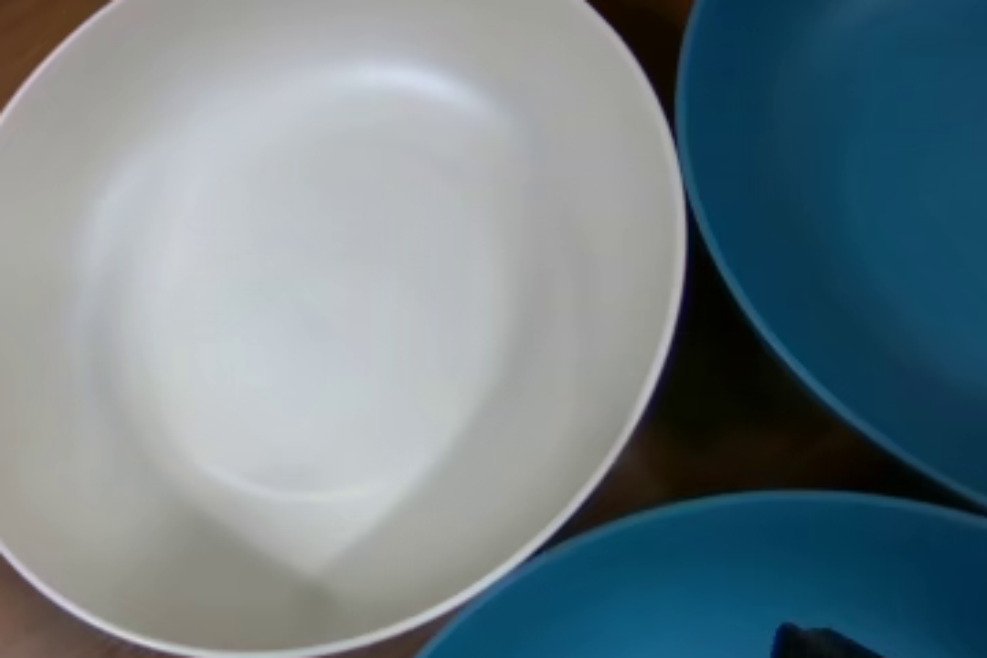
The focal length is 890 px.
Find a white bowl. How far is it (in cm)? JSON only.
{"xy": [311, 256], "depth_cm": 27.6}
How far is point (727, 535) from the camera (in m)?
0.184
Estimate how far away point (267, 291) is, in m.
0.276
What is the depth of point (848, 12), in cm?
24.9
